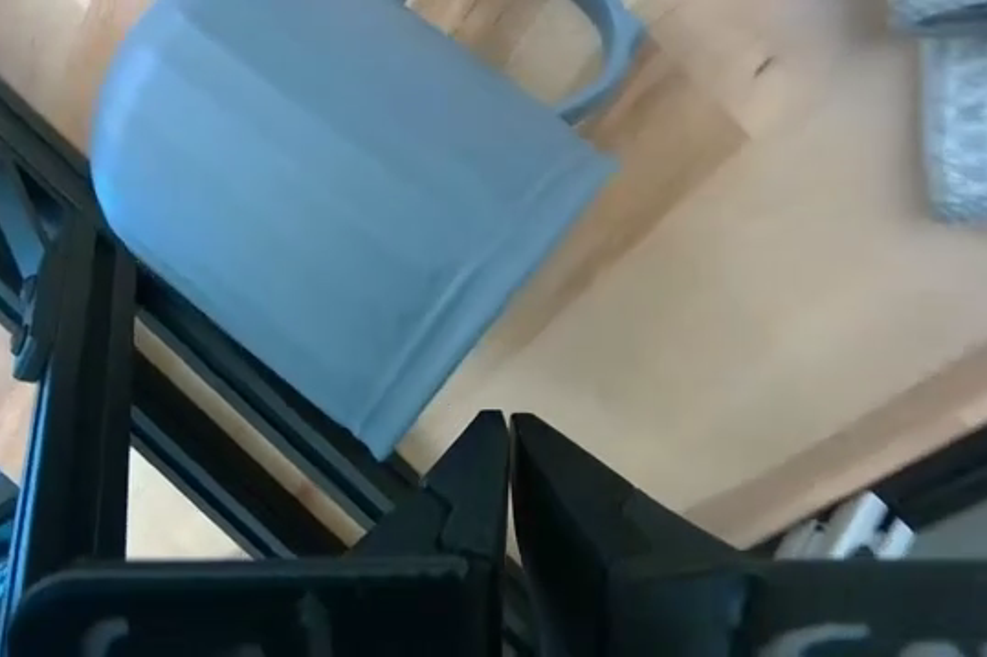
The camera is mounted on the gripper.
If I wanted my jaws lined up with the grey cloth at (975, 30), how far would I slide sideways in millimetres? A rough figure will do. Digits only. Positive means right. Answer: +90
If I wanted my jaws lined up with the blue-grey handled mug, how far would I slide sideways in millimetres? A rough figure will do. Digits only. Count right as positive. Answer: -29
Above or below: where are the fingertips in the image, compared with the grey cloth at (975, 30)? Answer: Below
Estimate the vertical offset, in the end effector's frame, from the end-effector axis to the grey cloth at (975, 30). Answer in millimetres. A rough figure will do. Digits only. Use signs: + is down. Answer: -71
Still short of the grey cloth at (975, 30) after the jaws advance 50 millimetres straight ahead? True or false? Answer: False
